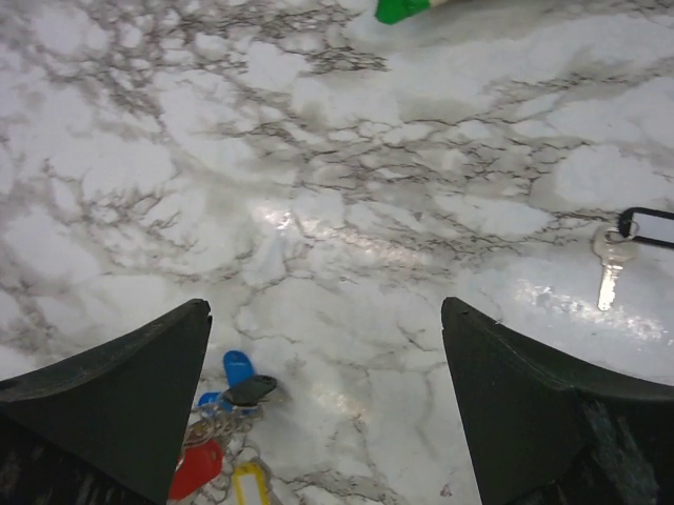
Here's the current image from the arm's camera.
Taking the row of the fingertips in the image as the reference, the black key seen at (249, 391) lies below it.
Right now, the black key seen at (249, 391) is 0.155 m from the gripper tips.
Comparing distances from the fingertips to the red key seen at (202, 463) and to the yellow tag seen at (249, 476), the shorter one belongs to the red key.
